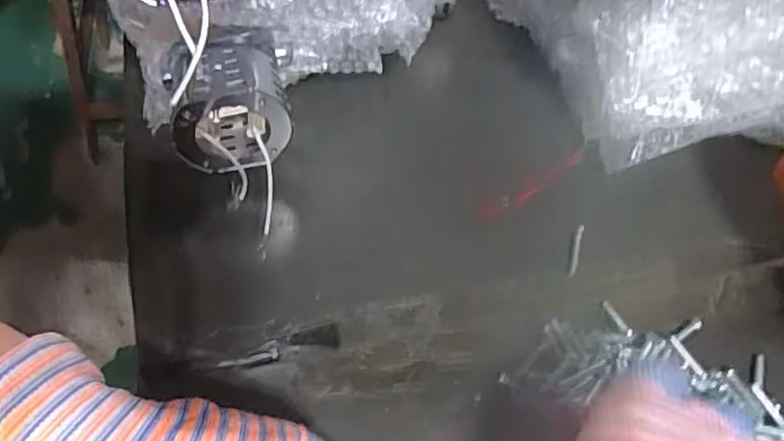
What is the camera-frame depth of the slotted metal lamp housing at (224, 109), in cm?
32.8
